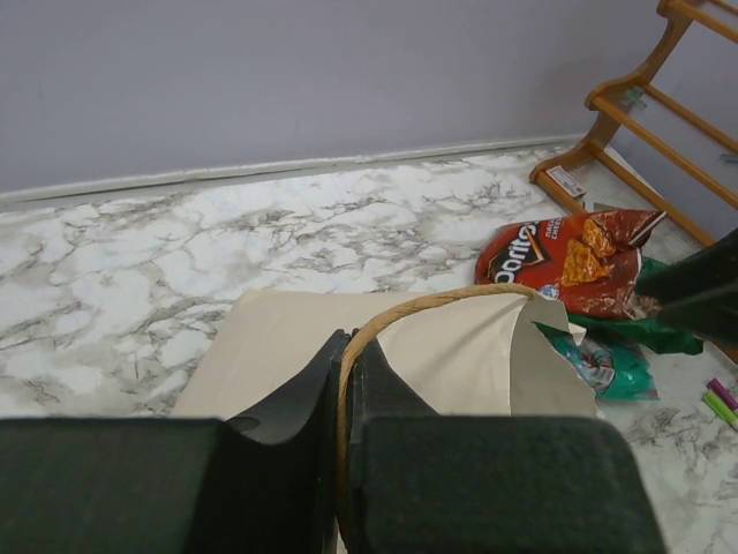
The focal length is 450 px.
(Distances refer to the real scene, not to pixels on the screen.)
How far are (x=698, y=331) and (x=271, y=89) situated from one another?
0.554 metres

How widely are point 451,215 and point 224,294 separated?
0.356 meters

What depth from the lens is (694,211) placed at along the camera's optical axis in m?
0.767

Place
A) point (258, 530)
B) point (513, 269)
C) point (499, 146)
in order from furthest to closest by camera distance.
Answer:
point (499, 146)
point (513, 269)
point (258, 530)

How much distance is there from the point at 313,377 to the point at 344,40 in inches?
23.49

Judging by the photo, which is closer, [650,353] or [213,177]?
[650,353]

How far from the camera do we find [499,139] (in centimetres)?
83.9

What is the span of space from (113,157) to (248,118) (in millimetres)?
187

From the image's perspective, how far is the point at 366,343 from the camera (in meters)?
0.127

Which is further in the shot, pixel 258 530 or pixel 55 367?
pixel 55 367

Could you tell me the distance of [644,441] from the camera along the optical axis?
0.518 m

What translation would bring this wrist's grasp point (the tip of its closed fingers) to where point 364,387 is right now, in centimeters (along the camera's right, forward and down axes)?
(0.5, -5.6, 0.3)

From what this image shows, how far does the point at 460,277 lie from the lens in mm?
622

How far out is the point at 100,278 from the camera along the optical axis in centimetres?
52.6

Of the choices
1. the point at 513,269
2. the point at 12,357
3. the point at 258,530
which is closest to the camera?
the point at 258,530

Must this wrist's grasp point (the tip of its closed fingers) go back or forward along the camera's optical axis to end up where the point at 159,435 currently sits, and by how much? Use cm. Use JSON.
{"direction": "back", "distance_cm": 11.7}

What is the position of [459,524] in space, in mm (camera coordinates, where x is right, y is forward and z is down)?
(6, 29, 15)

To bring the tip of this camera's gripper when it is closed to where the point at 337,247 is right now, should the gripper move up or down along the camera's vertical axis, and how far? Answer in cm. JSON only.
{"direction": "up", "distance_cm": 6.7}

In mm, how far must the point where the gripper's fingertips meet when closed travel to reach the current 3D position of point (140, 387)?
396

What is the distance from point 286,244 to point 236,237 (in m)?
0.066

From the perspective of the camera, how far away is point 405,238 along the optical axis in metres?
0.649

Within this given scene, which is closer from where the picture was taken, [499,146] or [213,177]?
[213,177]

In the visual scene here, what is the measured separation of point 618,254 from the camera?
0.511 m

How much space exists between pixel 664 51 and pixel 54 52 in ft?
2.655

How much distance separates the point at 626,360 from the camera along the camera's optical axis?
1.688 feet

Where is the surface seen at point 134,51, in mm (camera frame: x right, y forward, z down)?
(-274, 512, -265)

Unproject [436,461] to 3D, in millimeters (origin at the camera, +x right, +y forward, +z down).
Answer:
(4, 31, 12)
